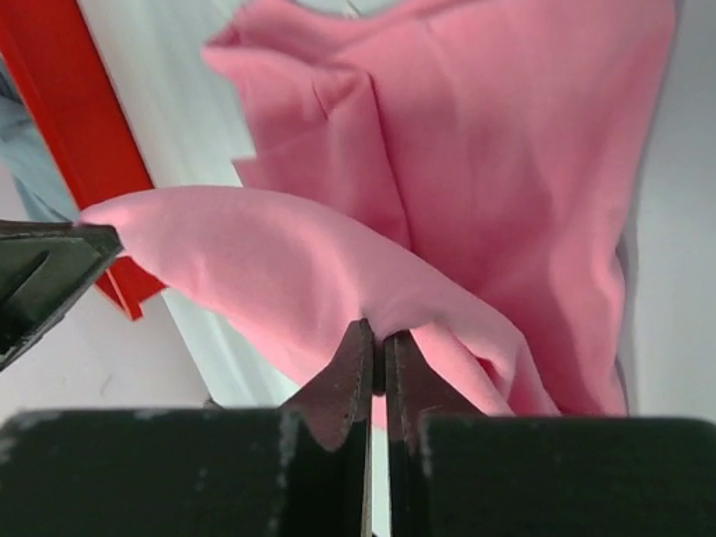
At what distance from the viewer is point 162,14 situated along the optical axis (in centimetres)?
36.9

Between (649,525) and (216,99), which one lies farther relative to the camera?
(216,99)

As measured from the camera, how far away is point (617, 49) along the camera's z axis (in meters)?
0.152

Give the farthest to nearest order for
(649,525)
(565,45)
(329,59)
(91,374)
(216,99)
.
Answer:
(91,374)
(216,99)
(329,59)
(565,45)
(649,525)

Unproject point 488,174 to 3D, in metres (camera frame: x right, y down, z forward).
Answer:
(0.049, -0.036, 0.204)

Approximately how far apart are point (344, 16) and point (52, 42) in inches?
14.09

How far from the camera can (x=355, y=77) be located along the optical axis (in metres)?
0.233

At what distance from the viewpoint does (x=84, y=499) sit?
0.108ft

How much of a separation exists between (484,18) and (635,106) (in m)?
0.056

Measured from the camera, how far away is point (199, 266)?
226mm

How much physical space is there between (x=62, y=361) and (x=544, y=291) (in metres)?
0.805

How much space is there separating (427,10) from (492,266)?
0.331ft

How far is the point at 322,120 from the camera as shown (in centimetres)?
26.3

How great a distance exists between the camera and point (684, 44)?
140 mm

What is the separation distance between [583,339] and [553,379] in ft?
0.092

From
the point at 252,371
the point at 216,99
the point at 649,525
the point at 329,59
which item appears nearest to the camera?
the point at 649,525

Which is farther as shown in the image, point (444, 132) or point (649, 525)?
point (444, 132)

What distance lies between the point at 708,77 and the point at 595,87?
3.1 centimetres

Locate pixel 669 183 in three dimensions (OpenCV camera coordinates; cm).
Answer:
(9.5, -2.6, 16.1)

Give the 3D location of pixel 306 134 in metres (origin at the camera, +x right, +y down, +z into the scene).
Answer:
(-0.025, -0.067, 0.275)

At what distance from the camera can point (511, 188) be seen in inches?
7.79

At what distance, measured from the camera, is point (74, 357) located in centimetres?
83.1

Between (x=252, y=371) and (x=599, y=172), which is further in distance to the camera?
(x=252, y=371)
